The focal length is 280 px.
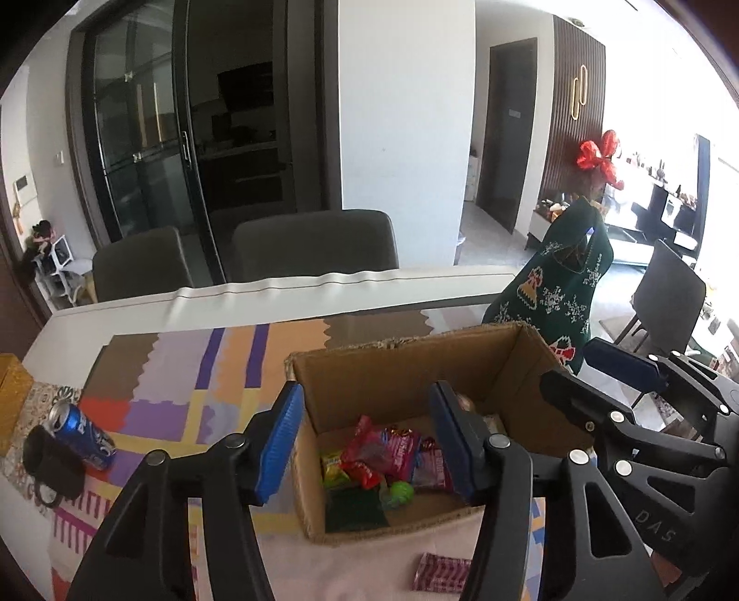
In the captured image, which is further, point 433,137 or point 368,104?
point 433,137

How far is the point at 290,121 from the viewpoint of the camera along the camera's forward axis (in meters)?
1.117

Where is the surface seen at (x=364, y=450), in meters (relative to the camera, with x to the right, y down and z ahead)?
(-0.001, 0.139, 0.268)

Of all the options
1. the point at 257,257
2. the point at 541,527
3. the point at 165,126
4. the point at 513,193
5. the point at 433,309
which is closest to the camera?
the point at 541,527

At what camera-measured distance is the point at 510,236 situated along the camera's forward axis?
2.488m

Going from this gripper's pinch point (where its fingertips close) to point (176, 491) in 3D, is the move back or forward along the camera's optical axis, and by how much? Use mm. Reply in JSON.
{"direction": "back", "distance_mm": 73}

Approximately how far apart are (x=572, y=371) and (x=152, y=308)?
813mm

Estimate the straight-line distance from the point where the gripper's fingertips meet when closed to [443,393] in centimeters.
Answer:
3.9

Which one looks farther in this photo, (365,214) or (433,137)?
(433,137)

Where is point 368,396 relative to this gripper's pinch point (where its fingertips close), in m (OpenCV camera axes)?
(0.002, 0.048, 0.146)

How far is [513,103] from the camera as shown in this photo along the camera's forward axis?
226.3 centimetres

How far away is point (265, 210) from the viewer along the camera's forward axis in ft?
9.118

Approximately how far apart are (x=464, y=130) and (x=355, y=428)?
1289 mm

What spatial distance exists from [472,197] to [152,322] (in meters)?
3.554

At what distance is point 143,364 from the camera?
389 millimetres

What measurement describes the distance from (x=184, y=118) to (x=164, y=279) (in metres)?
0.924

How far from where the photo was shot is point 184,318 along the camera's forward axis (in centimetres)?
48.4

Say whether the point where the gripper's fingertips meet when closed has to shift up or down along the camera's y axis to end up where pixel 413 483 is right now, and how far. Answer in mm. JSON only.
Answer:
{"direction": "down", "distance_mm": 141}

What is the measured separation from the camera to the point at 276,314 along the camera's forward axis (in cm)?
49.3

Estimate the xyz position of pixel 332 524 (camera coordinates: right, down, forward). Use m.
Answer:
(-0.035, 0.215, 0.232)

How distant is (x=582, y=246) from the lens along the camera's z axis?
28.3cm

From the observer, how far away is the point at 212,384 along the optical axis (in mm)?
370

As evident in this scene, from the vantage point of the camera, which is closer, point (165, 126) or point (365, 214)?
point (365, 214)

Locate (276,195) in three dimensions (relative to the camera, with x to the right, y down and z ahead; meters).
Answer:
(-1.017, -1.345, 2.913)

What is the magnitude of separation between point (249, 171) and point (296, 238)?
9.191 feet

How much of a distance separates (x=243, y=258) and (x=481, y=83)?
11.538 ft

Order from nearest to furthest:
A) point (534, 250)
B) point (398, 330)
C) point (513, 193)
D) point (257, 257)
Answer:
point (398, 330) < point (257, 257) < point (534, 250) < point (513, 193)
